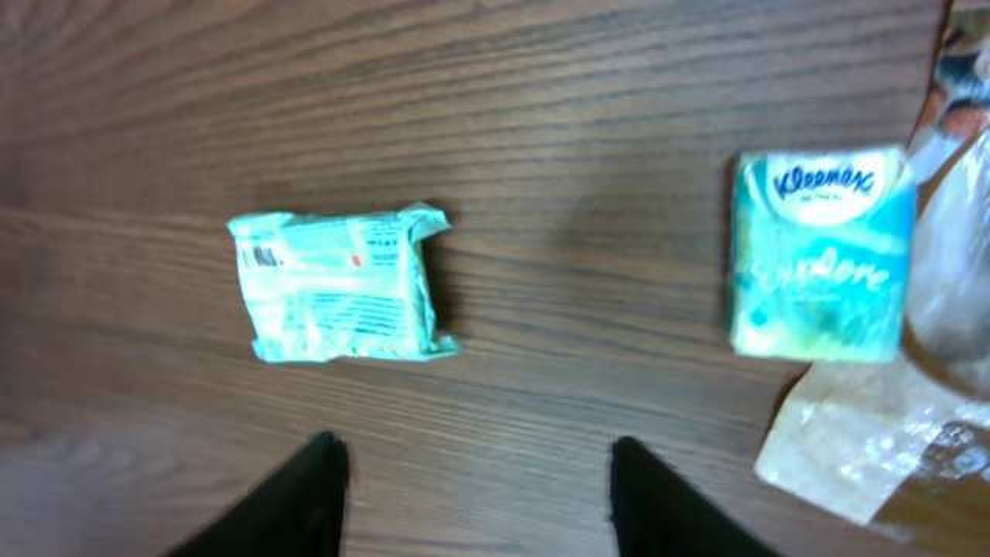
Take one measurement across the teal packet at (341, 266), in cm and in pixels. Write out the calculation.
Physical span ≈ 6.2 cm
Edges: (338, 217), (347, 355)
Span in pixels = √((347 − 338)² + (355 − 217)²) = 138 px
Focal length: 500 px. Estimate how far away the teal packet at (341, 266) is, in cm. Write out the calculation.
Distance from the camera = focal length × physical span / span in pixels = 500 × 6.2 / 138 = 22.5 cm
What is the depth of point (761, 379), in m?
0.213
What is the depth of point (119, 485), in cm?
34.8
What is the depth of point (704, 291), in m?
0.212
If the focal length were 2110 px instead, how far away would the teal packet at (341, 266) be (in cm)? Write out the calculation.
Distance from the camera = focal length × physical span / span in pixels = 2110 × 6.2 / 138 = 94.8 cm
